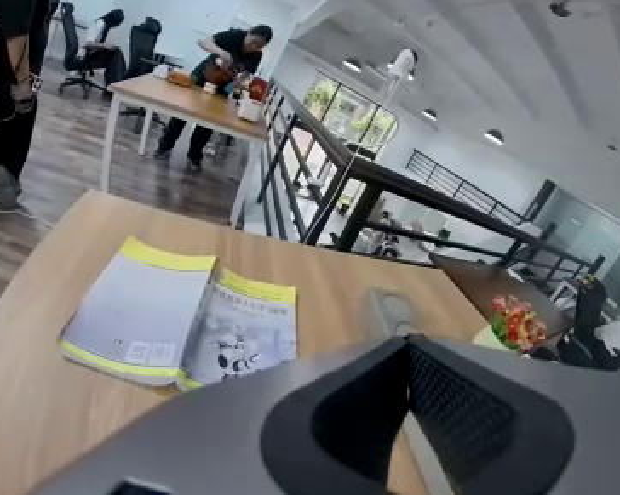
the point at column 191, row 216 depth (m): 1.954
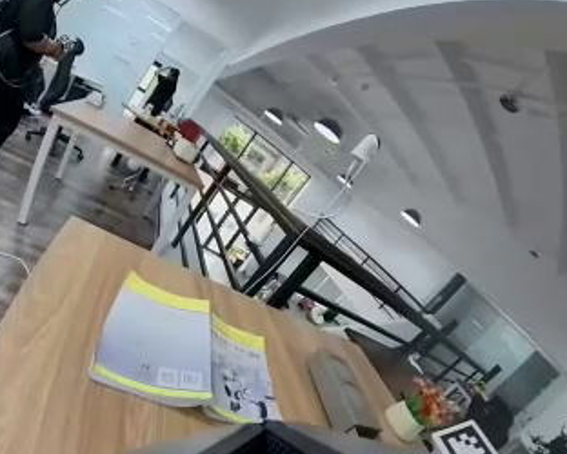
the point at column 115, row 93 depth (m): 3.926
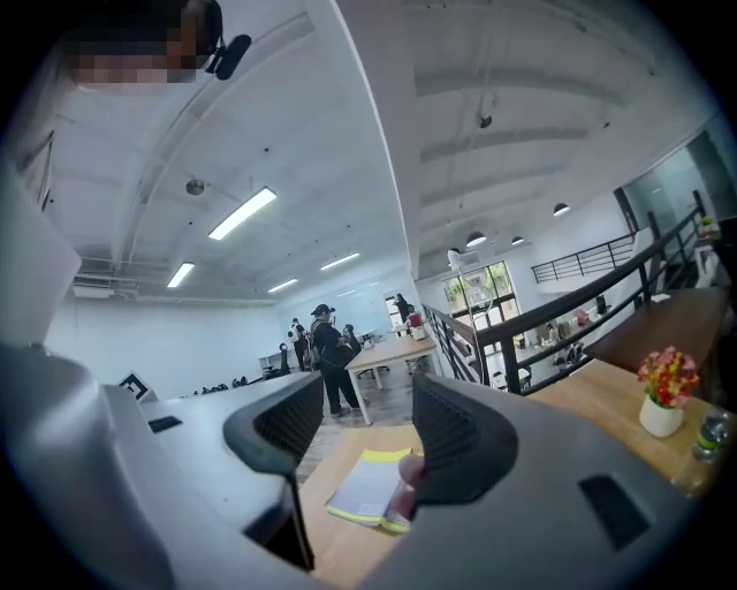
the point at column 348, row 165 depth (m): 2.548
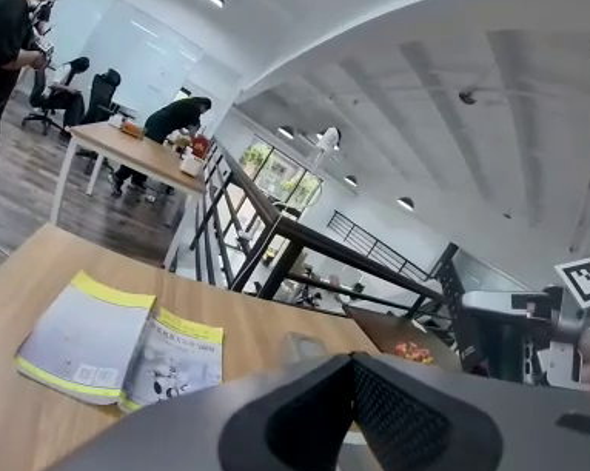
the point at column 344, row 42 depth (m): 1.326
